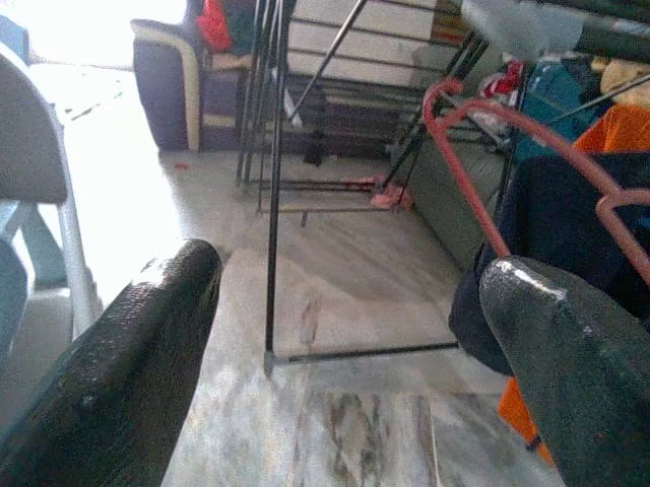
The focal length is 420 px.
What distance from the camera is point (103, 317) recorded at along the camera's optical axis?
0.219 ft

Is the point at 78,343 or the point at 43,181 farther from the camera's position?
the point at 43,181

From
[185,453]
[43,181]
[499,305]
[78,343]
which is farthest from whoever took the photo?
[185,453]

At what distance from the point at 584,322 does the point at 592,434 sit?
0.70 inches

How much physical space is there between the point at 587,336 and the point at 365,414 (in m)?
0.91

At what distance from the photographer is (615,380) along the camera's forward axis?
0.200ft

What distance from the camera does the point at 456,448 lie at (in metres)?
0.88

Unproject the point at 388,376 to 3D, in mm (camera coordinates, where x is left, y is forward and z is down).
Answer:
(-141, 993, 321)

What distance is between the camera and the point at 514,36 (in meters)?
0.23

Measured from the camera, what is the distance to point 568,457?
0.07m

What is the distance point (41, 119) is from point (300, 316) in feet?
2.54

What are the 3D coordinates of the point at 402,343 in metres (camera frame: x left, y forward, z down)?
(-0.190, 1.077, 0.261)

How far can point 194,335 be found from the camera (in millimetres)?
83

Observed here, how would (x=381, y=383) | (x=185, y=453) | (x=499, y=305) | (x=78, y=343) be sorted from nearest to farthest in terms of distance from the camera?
(x=78, y=343), (x=499, y=305), (x=185, y=453), (x=381, y=383)

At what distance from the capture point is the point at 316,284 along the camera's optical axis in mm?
1193

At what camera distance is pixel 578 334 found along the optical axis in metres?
0.07

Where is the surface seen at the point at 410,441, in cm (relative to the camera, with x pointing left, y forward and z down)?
(-17.2, 87.5, 42.1)

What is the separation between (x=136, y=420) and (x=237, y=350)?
3.148 ft

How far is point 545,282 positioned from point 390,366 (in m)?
0.99

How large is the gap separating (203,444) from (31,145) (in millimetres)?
619

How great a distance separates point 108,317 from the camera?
66 millimetres

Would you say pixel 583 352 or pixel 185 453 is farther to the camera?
pixel 185 453

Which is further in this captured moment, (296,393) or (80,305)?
(296,393)
